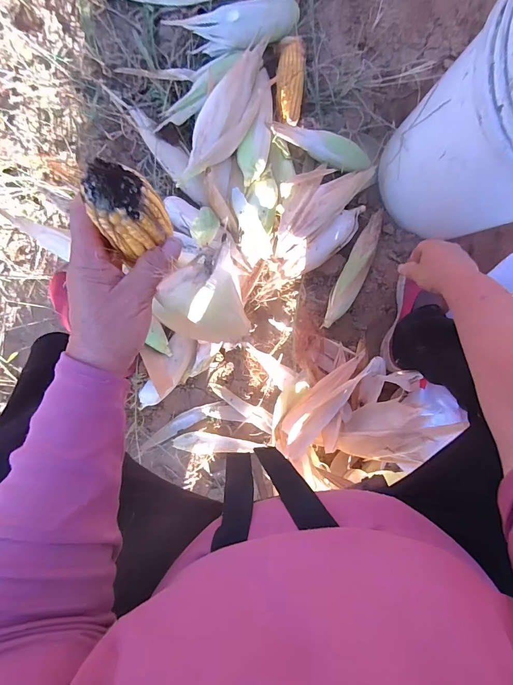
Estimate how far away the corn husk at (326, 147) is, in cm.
66.5
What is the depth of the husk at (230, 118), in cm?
62.2
